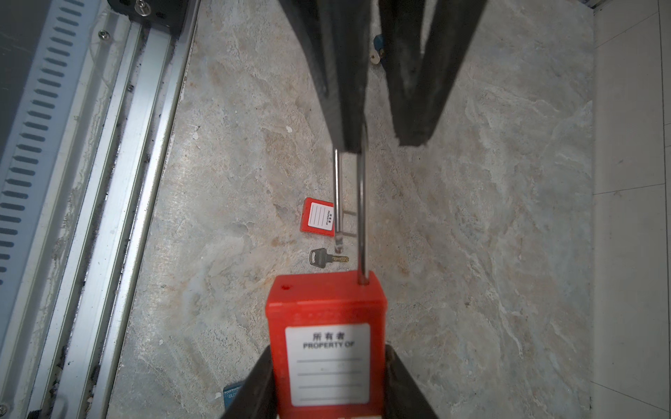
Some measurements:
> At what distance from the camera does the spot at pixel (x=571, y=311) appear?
About 41.5 centimetres from the camera.
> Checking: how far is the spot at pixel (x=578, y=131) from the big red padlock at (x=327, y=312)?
Close to 65.4 centimetres.
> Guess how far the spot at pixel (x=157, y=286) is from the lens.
25.7 centimetres from the camera.
